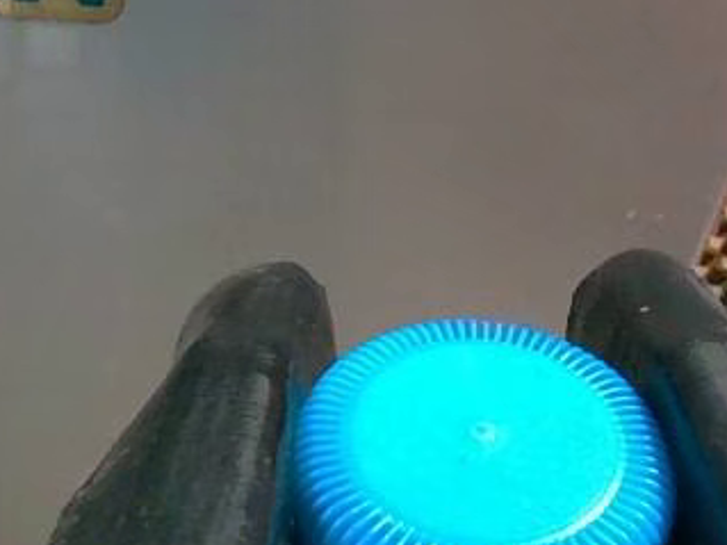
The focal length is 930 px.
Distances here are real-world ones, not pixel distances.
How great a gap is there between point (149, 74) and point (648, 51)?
166mm

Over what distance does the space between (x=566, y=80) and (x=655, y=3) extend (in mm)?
38

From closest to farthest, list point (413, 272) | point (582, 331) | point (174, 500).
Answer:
1. point (174, 500)
2. point (582, 331)
3. point (413, 272)

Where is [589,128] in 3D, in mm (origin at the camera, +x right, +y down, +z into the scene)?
(79, -50, 318)

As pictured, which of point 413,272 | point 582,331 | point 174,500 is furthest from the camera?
point 413,272

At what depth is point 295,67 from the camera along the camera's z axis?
267 millimetres

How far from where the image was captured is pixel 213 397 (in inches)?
2.81

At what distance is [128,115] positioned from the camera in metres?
0.26

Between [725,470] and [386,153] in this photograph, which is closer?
[725,470]

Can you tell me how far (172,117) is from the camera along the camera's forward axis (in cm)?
26.4

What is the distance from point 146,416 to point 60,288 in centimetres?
22.7

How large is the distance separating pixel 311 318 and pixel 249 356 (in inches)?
0.50

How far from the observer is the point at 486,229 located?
331mm

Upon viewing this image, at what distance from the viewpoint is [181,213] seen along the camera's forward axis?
0.932ft

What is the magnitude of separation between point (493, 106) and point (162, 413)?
24.3cm

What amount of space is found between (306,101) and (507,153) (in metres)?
0.08

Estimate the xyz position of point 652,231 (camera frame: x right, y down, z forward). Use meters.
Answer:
(0.115, -0.016, 0.363)

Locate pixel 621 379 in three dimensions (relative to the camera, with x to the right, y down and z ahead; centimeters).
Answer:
(2.2, 0.9, 7.9)

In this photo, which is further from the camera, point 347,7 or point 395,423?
point 347,7

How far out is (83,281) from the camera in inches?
11.33

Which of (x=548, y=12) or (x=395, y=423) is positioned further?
(x=548, y=12)

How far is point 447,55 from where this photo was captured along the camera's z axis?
0.28 metres

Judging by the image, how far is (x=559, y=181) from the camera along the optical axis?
1.077 ft
